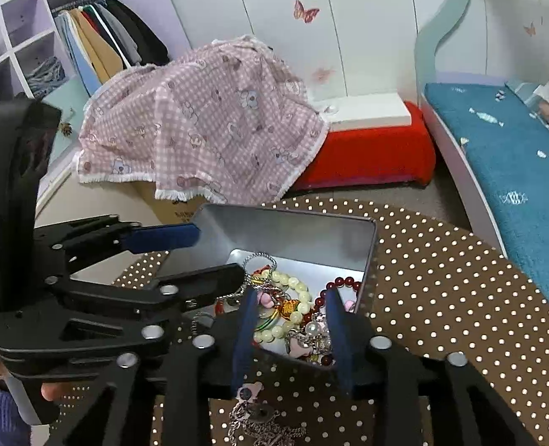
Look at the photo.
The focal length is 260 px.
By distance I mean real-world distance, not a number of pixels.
point-to-point distance the point at (127,45)–the point at (300,347) = 1343 mm.
viewer distance to the point at (474,186) = 591 mm.
which nearer the point at (300,347) or the point at (127,45) = The point at (300,347).
